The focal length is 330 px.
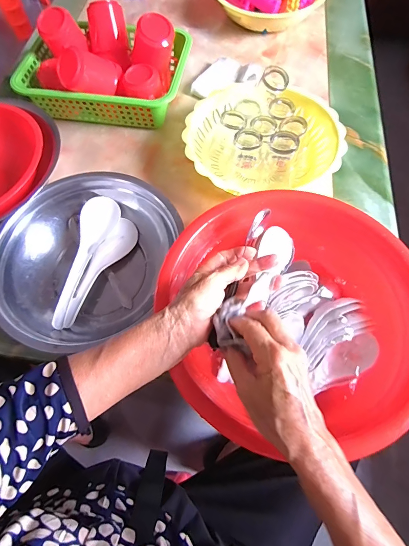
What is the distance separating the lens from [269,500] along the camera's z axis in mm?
442

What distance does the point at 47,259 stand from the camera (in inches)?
19.09

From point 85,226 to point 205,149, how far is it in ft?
0.795

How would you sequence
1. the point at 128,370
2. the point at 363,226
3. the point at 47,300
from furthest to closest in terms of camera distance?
the point at 47,300
the point at 363,226
the point at 128,370

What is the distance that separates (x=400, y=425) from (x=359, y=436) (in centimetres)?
3.9

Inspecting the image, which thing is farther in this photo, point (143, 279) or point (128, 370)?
point (143, 279)

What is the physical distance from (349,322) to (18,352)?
43.9 cm

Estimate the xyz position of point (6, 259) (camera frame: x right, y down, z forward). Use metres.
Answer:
(-0.278, -0.019, 0.444)

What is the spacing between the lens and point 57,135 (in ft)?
1.719

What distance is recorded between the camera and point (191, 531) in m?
0.415

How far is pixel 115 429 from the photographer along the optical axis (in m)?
0.872

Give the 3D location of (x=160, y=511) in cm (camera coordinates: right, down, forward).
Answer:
(-5.6, 29.5, 41.2)

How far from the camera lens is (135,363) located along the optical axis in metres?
0.310

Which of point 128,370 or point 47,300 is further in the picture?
point 47,300

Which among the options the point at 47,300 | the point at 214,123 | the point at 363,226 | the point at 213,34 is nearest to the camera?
the point at 363,226

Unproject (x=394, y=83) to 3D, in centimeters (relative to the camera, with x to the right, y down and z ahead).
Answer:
(76.5, -76.9, 131.5)

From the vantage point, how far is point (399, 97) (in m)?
1.270

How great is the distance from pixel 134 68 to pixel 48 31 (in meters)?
0.166

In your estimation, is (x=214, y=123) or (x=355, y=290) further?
(x=214, y=123)

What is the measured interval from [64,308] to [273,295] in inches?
10.85

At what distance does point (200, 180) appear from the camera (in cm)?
57.4

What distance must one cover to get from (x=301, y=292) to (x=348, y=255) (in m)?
0.075

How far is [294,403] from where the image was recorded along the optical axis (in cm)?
25.9
